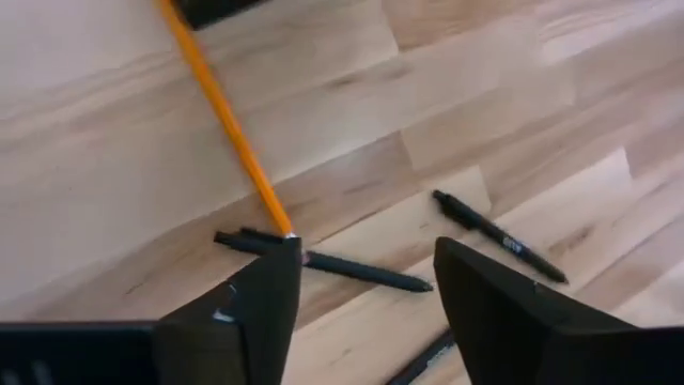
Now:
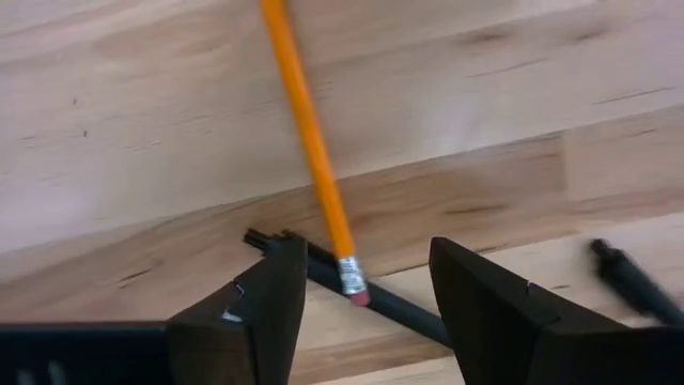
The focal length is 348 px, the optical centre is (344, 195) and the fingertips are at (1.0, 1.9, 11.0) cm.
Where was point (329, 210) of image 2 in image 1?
[271, 206]
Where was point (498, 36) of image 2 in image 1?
[349, 81]
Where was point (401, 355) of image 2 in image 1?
[339, 297]
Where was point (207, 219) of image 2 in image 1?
[183, 233]
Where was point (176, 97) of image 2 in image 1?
[143, 150]
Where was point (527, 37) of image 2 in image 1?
[366, 80]
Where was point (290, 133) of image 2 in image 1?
[233, 160]
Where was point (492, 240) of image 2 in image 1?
[377, 204]
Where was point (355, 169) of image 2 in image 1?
[282, 176]
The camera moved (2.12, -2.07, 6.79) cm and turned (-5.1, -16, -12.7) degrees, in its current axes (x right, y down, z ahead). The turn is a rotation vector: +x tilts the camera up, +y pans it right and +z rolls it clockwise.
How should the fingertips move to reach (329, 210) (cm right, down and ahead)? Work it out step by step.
In image 1: (271, 206)
Lens distortion: small
Corrected for the turn = (271, 206) rotated by (5.1, 16, 12.7) degrees = (371, 170)
Parallax in x = 371 - 329 = 42 px
Pixels from centre = 371 - 344 = 27 px
Depth = (focal length * move right - pixels from centre * move ahead) / parallax = (348 * 2.12 - 27 * 6.79) / 42 = (737.76 - 183.33) / 42 = 554.43 / 42 = 13.2 cm
Right of the camera = (x - centre x) * depth / focal length = (329 - 344) * 13.2 / 348 = -0.6 cm
Down from the camera = (y - centre y) * depth / focal length = (210 - 195) * 13.2 / 348 = 0.6 cm
From the fingertips = (right, down, depth) - fingertips = (-0.6, 0.6, 13.2) - (1.0, 1.9, 11.0) = (-1.6, -1.3, 2.2) cm
Between the fingers? no
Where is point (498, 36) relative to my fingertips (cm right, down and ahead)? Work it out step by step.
In image 1: (349, 81)
Lens distortion: small
Corrected for the turn = (349, 81) rotated by (5.1, 16, 12.7) degrees = (482, 54)
Parallax in y = 54 - 36 = 18 px
Pixels from centre = 54 - 195 = -141 px
Depth = (focal length * move down - pixels from centre * move ahead) / parallax = (348 * (-2.07) - (-141) * 6.79) / 18 = (-720.36 - (-957.39)) / 18 = 237.03 / 18 = 13.2 cm
Right of the camera = (x - centre x) * depth / focal length = (498 - 344) * 13.2 / 348 = 5.8 cm
Down from the camera = (y - centre y) * depth / focal length = (36 - 195) * 13.2 / 348 = -6.0 cm
From the fingertips = (right, down, depth) - fingertips = (5.8, -6.0, 13.2) - (1.0, 1.9, 11.0) = (4.8, -7.9, 2.2) cm
Between the fingers? no
